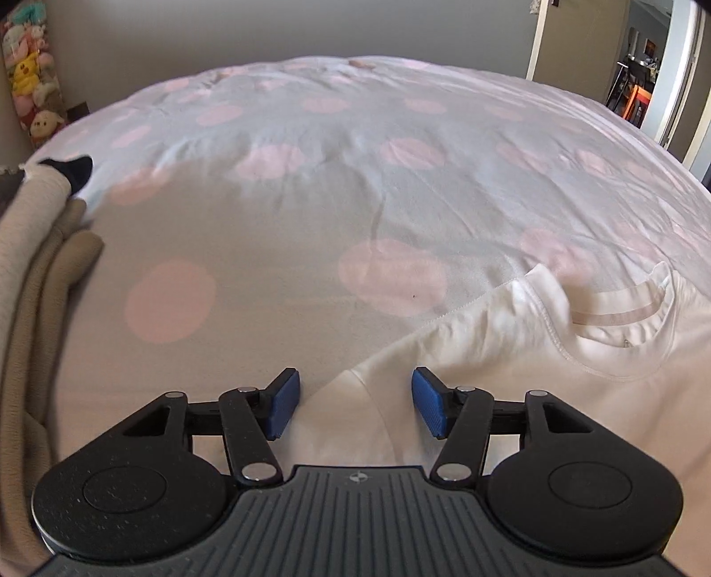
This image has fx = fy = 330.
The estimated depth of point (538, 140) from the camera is 15.8 inches.
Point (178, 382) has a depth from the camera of 6.4 inches.
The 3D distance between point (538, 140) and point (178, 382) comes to 20.6 inches.
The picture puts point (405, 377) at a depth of 6.2 inches.
